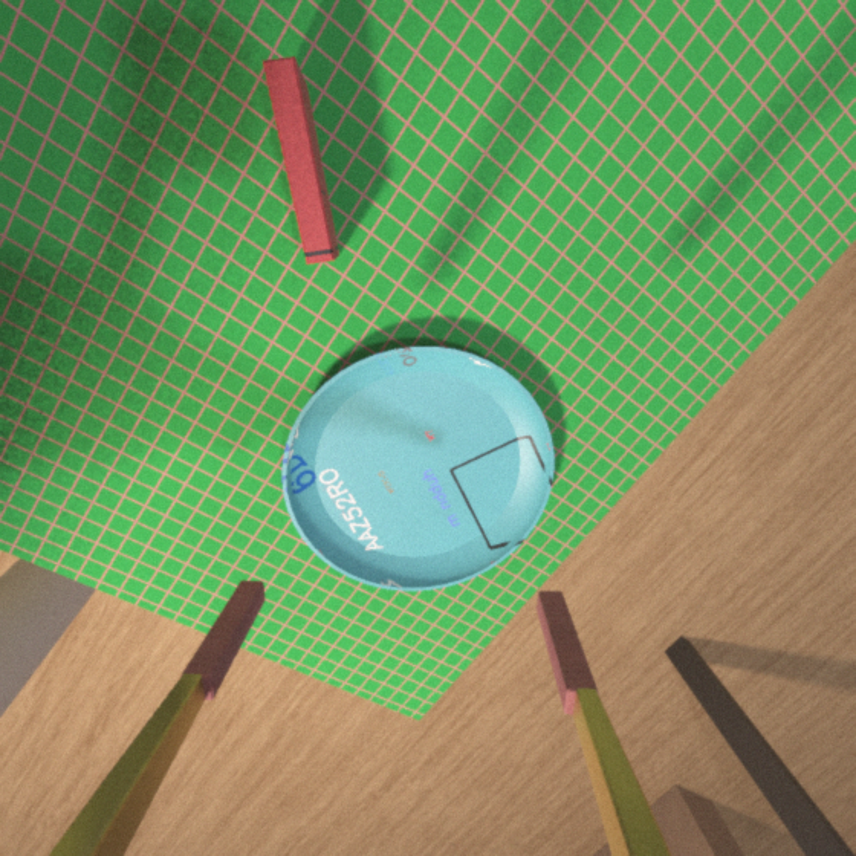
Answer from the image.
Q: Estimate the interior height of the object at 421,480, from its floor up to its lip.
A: 1 centimetre.
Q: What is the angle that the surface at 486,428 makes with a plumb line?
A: 90 degrees.
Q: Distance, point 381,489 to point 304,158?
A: 15 centimetres.
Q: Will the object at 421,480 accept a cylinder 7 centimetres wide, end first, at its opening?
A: Yes.
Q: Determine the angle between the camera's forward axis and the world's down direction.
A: 23 degrees.
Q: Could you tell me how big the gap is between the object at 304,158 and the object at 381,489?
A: 4 centimetres.
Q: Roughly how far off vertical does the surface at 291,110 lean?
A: 90 degrees.
